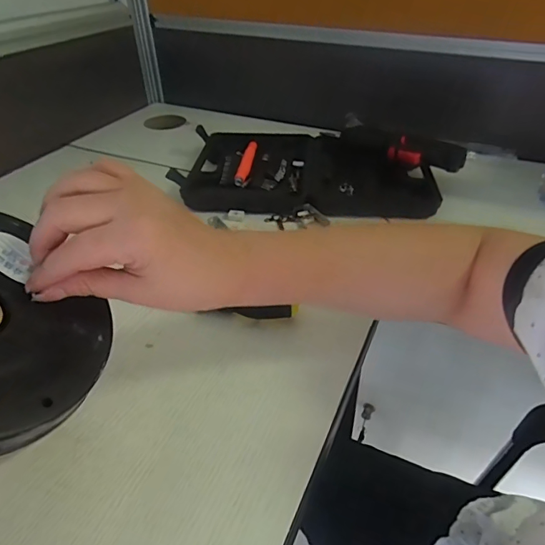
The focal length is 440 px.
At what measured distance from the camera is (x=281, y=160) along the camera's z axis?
2.193 ft

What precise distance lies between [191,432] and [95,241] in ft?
0.578

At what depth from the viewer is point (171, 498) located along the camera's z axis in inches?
11.68

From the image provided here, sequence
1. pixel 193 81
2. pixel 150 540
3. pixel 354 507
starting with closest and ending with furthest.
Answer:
1. pixel 150 540
2. pixel 354 507
3. pixel 193 81

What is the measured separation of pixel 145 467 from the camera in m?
0.313

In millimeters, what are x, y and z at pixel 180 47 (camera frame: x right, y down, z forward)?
(-173, -424, 827)

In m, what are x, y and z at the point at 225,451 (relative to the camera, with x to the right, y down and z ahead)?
(-0.034, 0.131, 0.323)

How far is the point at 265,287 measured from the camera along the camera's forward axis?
28.4cm

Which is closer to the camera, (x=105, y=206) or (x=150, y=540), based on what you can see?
(x=105, y=206)

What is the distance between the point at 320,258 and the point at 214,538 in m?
0.190

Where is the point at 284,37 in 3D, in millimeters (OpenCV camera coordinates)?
(22, -400, 740)

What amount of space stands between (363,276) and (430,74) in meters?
0.491

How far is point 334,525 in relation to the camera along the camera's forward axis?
0.535m

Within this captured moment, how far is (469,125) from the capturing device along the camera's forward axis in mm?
707

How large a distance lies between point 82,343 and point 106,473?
0.112m

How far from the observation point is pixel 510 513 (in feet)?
1.445

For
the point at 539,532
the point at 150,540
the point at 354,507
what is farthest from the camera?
the point at 354,507

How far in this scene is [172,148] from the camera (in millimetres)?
743

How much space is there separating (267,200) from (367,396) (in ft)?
1.412

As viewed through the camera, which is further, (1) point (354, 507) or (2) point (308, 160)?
(2) point (308, 160)

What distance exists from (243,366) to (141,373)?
87 millimetres

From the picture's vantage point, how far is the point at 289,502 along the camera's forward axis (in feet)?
0.947

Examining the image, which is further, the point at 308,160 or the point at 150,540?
the point at 308,160
